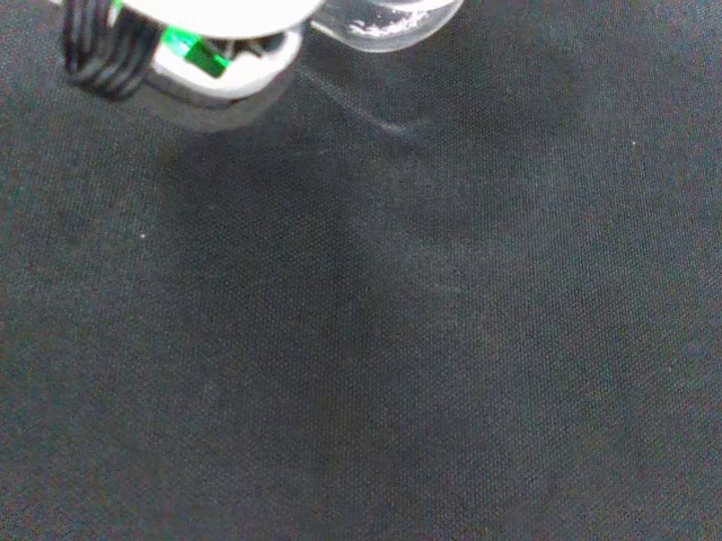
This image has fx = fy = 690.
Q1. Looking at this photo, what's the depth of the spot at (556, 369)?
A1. about 0.136m

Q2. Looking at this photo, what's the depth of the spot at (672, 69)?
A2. about 0.172m

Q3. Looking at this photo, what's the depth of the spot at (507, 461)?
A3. about 0.127m

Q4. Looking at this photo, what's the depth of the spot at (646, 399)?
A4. about 0.138m

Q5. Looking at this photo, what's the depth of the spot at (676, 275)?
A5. about 0.150m

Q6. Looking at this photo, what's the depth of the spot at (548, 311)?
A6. about 0.140m

